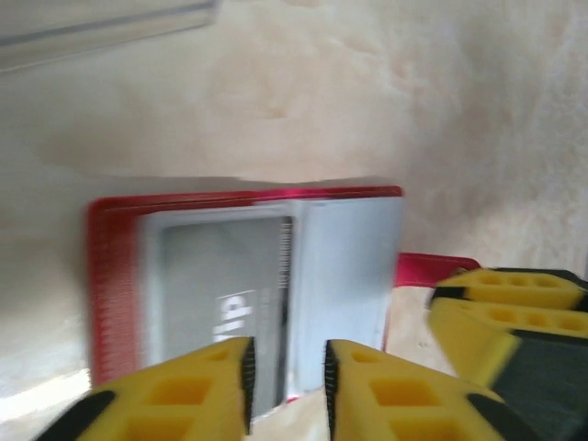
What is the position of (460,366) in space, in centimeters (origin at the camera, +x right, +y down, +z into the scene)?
(7.4, 6.1, 15.2)

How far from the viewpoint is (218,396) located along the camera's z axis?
0.207 ft

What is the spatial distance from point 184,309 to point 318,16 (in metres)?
0.129

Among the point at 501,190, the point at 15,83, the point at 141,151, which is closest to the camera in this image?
the point at 15,83

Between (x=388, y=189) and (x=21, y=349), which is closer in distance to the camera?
(x=21, y=349)

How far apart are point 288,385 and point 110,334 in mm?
88

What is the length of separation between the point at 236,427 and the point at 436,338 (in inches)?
4.75

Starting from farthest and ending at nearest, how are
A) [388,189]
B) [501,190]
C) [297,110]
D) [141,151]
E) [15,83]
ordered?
1. [501,190]
2. [388,189]
3. [297,110]
4. [141,151]
5. [15,83]

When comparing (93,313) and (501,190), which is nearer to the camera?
(93,313)

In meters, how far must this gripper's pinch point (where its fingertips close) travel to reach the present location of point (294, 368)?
0.082

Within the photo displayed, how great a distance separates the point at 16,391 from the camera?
104 mm

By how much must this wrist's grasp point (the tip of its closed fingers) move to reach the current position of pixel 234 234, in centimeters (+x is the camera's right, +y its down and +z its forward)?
(-2.0, -3.0, 3.9)

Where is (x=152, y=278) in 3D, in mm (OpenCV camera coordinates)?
(-44, 18, 116)

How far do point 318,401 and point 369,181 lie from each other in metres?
0.121

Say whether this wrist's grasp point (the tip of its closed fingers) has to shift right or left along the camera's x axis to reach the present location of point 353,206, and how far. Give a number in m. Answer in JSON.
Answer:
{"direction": "right", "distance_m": 0.030}

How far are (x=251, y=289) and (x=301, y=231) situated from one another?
32 millimetres

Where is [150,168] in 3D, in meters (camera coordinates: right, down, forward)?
(-0.045, -0.018, 0.117)

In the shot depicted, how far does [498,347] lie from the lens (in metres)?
0.137

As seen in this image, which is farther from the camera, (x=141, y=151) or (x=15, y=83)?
(x=141, y=151)

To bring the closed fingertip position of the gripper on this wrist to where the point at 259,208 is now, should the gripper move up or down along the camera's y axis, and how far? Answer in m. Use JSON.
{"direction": "up", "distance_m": 0.040}

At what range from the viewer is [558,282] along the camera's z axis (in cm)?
16.9

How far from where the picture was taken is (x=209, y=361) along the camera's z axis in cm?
7.6

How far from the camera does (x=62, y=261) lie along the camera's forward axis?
10.6 centimetres

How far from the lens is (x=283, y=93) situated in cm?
14.6

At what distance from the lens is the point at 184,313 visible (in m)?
0.125

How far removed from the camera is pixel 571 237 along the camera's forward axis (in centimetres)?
48.3

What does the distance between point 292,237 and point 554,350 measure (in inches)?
4.12
